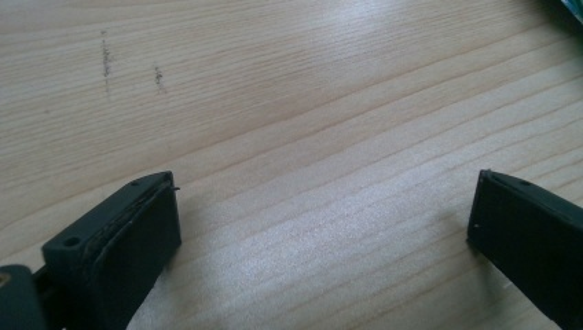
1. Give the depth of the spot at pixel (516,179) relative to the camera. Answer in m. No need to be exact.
The camera is separated from the spot at pixel (516,179) by 0.07 meters.
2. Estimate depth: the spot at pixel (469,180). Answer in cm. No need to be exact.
Measured from the camera, the spot at pixel (469,180) is 10 centimeters away.
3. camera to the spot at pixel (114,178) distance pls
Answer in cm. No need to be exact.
The range from the camera to the spot at pixel (114,178) is 10 centimeters.
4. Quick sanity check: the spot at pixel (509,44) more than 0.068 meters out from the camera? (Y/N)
Y
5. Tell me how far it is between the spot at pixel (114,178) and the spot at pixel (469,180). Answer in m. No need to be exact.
The distance from the spot at pixel (114,178) to the spot at pixel (469,180) is 0.12 meters.
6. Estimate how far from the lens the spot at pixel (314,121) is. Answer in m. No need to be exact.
In this image, the depth of the spot at pixel (314,121) is roughly 0.11 meters.
